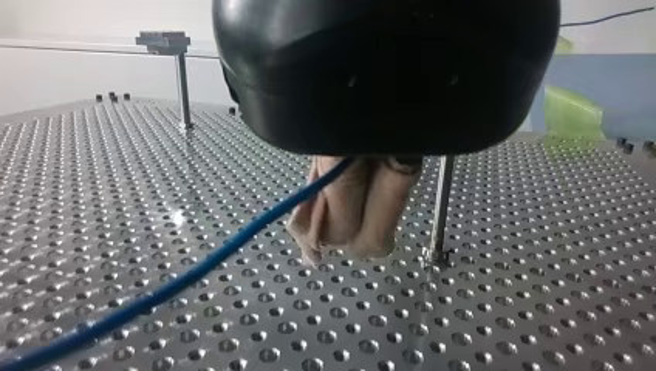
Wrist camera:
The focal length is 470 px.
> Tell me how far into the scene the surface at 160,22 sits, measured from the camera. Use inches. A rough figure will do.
From the look of it, the surface at 160,22 is 57 in from the camera.
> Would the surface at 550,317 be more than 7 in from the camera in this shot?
Yes
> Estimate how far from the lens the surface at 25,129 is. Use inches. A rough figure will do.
Seen from the camera, the surface at 25,129 lies at a depth of 22 in.
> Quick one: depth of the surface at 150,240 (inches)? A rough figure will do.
The surface at 150,240 is at a depth of 12 in.
